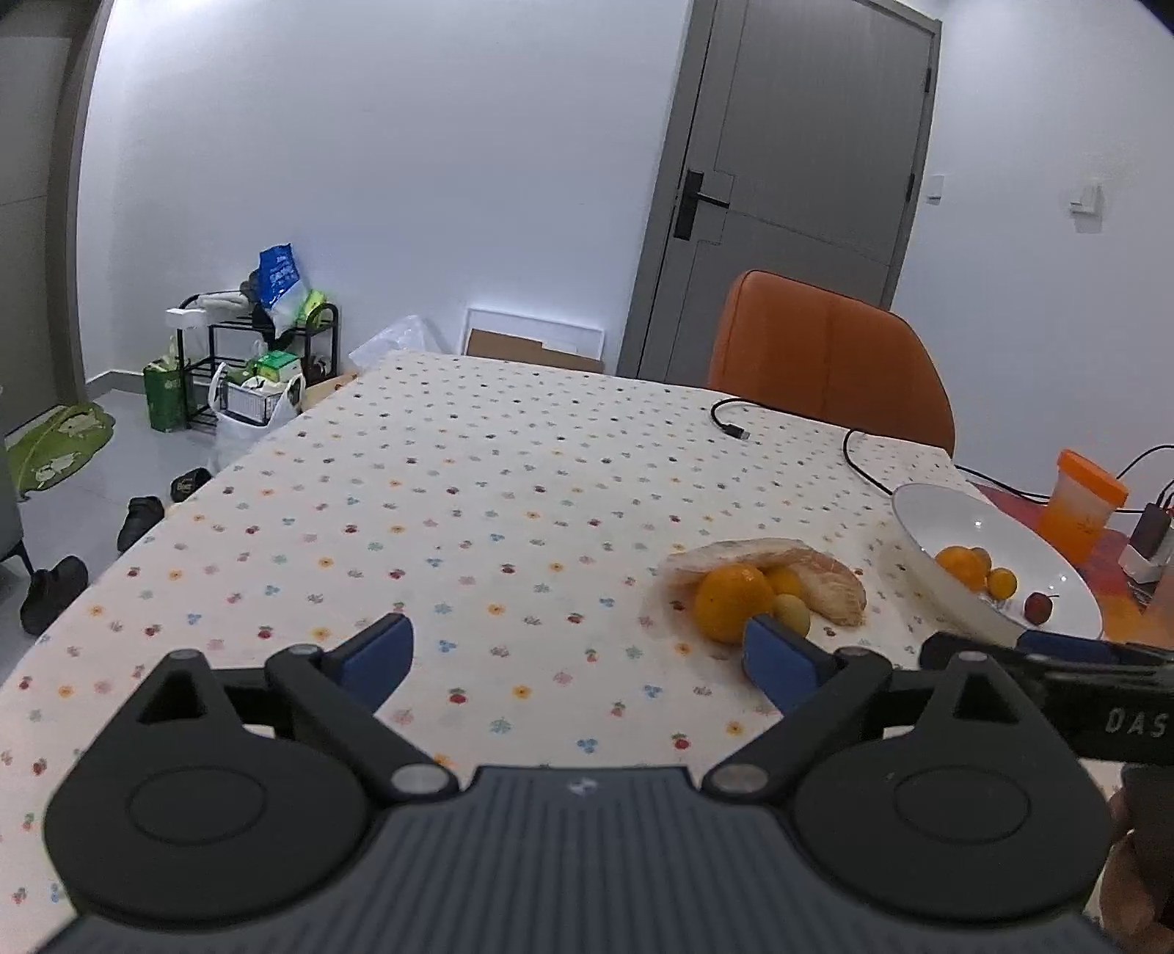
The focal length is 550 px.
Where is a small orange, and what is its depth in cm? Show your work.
Position in the image: (731, 594)
Endpoints: (702, 632), (759, 570)
Size in the image = √((759 − 702)² + (632 − 570)²) = 84 px
Physical size ≈ 3.9 cm
Distance from the camera = focal length × physical size ÷ size in the image = 550 × 3.9 ÷ 84 = 25.5 cm
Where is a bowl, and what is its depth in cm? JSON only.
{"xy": [939, 518], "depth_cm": 37.9}
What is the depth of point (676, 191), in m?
1.497
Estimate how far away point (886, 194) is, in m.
1.427
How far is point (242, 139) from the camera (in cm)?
139.6
